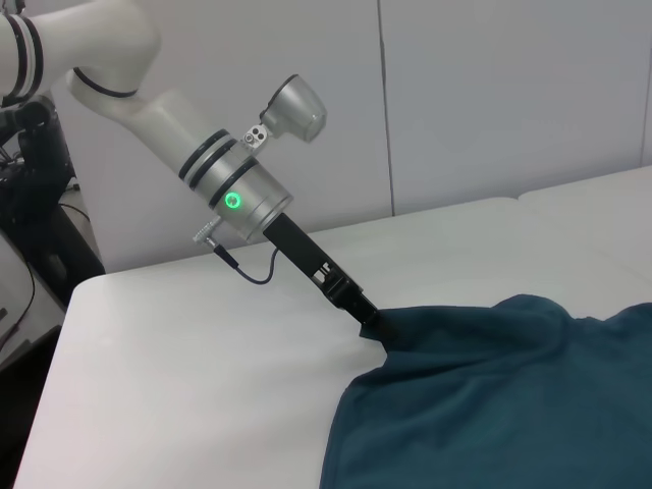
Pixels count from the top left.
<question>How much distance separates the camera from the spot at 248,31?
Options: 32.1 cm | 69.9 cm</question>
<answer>69.9 cm</answer>
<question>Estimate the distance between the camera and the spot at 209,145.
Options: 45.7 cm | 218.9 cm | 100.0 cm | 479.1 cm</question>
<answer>45.7 cm</answer>
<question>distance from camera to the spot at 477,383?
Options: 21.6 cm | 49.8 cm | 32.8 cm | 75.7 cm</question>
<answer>49.8 cm</answer>
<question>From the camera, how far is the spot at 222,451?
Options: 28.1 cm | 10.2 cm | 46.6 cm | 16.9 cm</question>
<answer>46.6 cm</answer>
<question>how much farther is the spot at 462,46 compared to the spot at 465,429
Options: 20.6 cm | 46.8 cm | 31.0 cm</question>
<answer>31.0 cm</answer>
